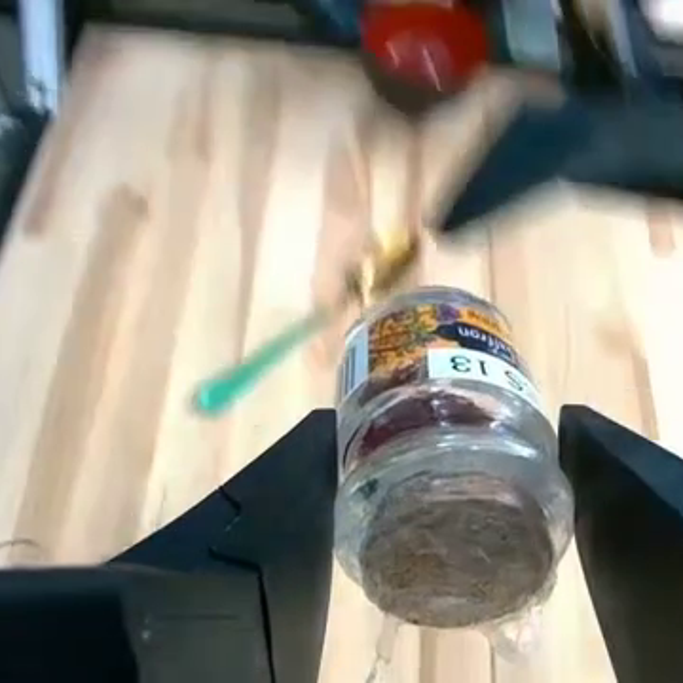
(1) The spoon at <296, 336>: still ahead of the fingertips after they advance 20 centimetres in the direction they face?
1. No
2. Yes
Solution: 2
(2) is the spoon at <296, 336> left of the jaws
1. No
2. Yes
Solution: 2
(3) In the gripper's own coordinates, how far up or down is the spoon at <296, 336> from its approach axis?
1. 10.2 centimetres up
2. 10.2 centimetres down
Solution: 2
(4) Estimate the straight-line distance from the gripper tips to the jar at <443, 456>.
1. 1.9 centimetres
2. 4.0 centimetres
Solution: 1
